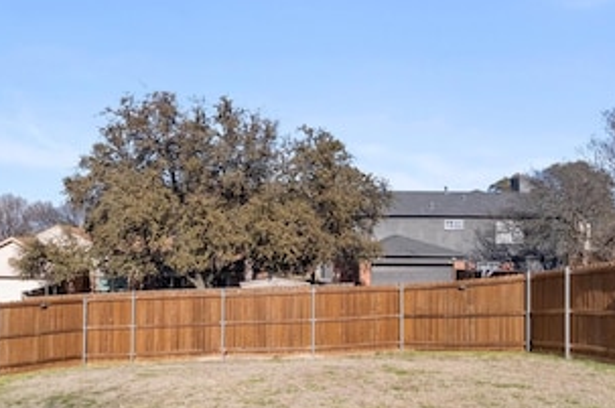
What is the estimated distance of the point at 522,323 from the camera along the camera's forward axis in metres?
16.1

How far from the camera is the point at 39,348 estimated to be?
636 inches

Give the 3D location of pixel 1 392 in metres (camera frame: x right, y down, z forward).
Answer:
(-4.65, 2.86, 10.66)

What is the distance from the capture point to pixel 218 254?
25.1 m

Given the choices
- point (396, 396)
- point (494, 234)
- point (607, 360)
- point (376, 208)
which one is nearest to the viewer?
point (396, 396)

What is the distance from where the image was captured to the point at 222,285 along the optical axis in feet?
93.8

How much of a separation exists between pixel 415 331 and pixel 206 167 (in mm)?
12146

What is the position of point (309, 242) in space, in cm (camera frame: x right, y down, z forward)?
(3, 139, 2614)

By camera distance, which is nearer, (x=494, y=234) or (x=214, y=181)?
(x=214, y=181)

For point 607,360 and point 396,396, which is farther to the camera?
point 607,360

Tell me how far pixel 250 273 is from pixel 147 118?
7.04 meters

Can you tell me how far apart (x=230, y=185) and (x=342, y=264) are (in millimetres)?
8126

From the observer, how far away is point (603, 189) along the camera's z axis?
3283 centimetres

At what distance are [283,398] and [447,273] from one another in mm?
29819

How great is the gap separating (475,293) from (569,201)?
20.5 metres

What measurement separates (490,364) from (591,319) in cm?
226

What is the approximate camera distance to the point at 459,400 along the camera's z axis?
27.0 ft

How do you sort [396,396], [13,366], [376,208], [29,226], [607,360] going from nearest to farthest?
[396,396] → [607,360] → [13,366] → [376,208] → [29,226]

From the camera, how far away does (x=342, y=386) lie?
9519 mm

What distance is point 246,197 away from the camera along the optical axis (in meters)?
27.6

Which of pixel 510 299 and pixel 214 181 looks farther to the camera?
pixel 214 181

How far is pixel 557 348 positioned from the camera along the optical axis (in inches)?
578

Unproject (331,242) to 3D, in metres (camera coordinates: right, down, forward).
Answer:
(0.85, 1.44, 26.97)
